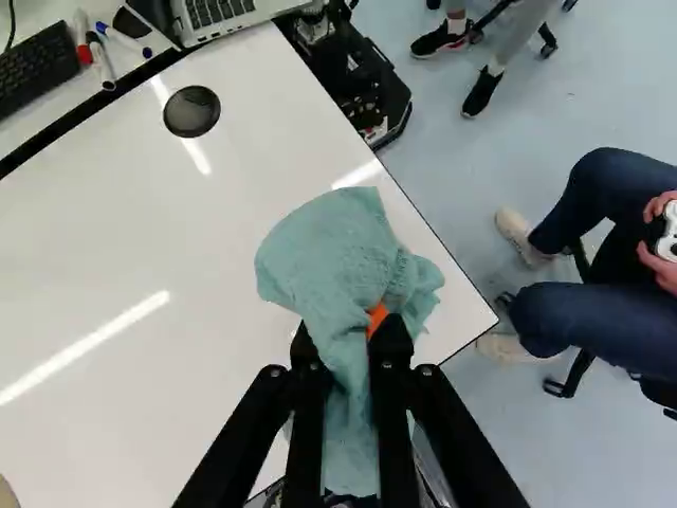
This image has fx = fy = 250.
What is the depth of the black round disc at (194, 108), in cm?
38.4
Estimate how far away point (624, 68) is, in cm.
126.1
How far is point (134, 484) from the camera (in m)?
0.303
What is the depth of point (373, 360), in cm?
11.9
